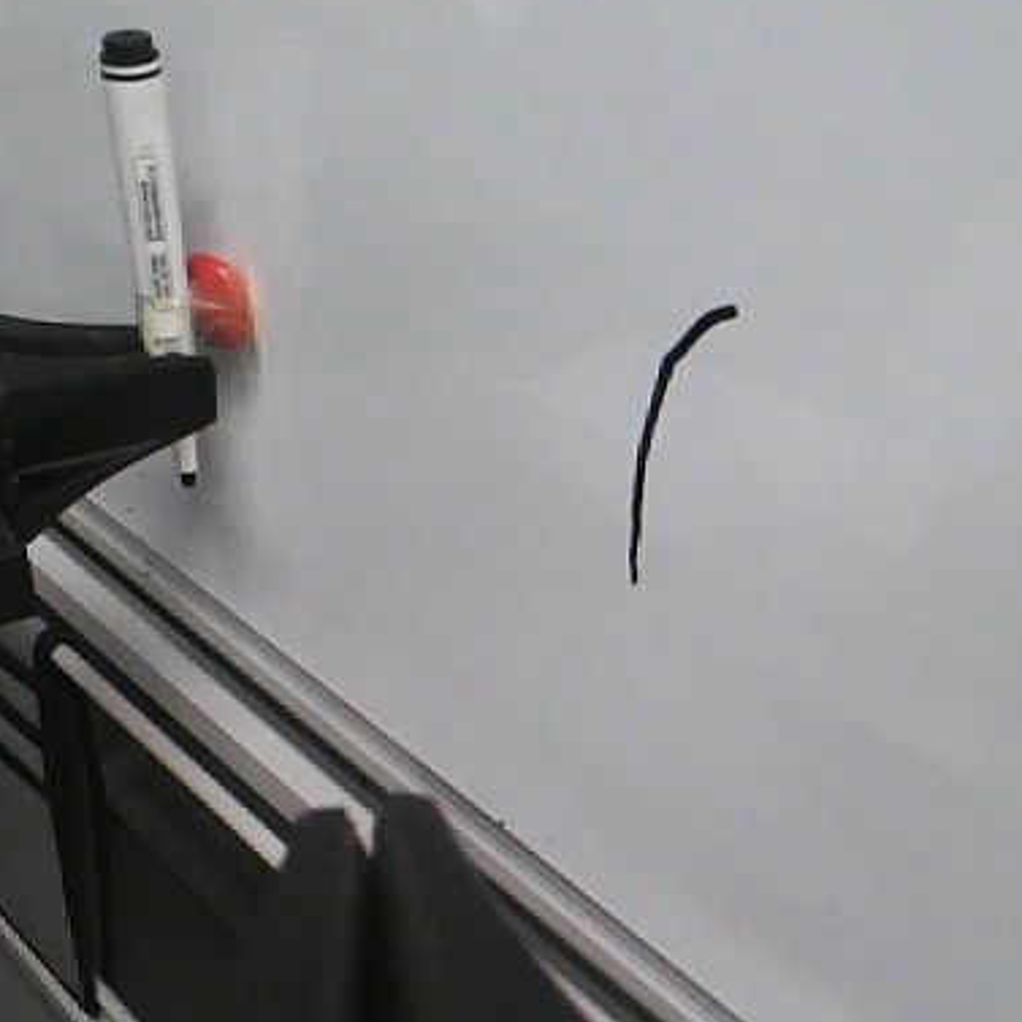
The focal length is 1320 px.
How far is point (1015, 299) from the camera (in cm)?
22.0
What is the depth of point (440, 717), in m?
0.39
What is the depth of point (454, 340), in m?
0.32
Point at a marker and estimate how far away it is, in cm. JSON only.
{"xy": [145, 191], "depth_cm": 34.9}
